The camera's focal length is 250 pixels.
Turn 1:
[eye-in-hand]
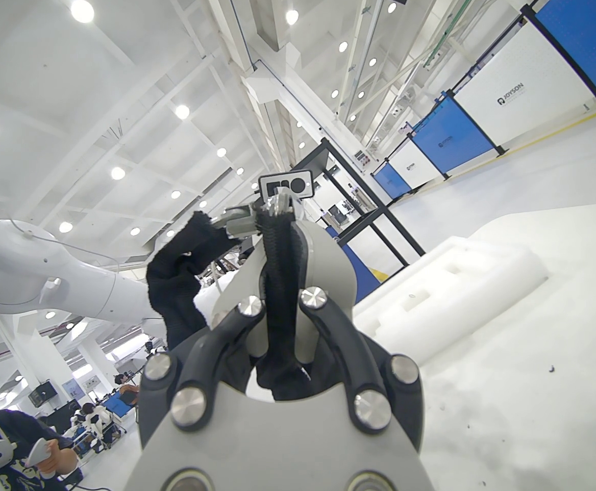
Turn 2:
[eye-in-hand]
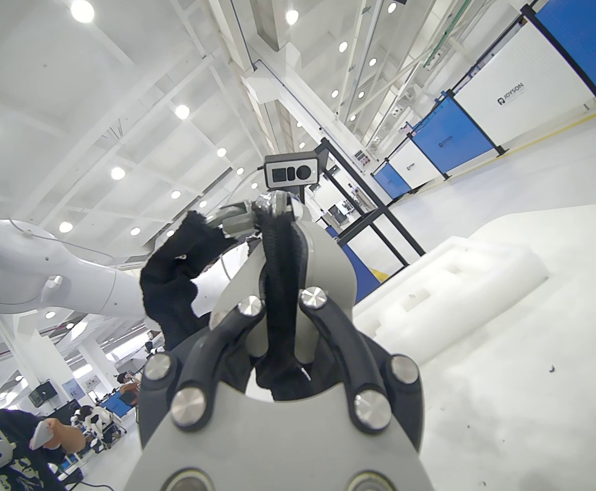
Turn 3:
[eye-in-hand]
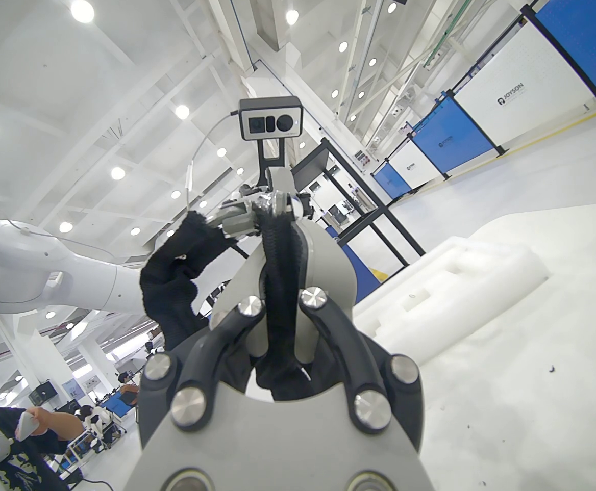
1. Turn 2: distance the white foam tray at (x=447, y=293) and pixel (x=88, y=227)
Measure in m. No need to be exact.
about 6.77 m
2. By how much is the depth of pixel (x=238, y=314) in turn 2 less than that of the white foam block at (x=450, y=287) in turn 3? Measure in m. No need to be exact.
0.27 m
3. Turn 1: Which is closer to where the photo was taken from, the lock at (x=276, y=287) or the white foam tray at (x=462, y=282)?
the lock
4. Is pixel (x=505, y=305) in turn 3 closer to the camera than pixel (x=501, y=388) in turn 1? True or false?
false
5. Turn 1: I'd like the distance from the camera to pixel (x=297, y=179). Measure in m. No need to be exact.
about 0.29 m
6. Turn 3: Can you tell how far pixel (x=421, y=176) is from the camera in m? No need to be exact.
about 4.18 m
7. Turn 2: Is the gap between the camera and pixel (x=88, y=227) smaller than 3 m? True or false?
false
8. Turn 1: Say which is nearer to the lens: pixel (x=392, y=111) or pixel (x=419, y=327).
pixel (x=419, y=327)
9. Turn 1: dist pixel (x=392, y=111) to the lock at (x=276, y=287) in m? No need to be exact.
about 6.80 m
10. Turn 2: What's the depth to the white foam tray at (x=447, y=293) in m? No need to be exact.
about 0.35 m
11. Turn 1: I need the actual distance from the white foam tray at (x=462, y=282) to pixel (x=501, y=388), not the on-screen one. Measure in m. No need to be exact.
about 0.15 m
